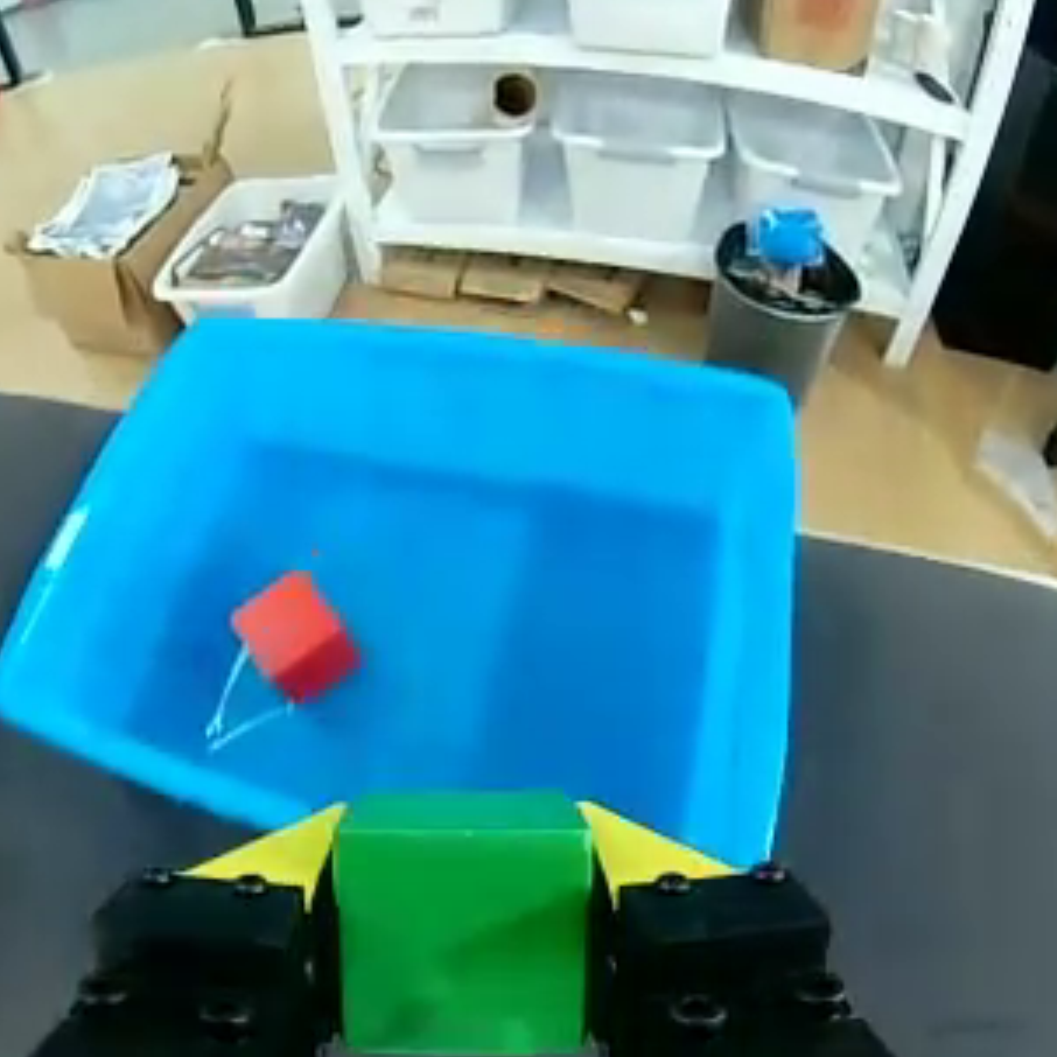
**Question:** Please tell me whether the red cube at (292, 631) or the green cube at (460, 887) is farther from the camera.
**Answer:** the red cube

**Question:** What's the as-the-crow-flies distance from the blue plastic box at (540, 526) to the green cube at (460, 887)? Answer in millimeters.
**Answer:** ~200 mm

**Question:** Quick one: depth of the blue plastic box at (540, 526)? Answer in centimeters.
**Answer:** ~28.1 cm

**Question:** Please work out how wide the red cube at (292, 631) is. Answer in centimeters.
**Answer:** ~3.1 cm

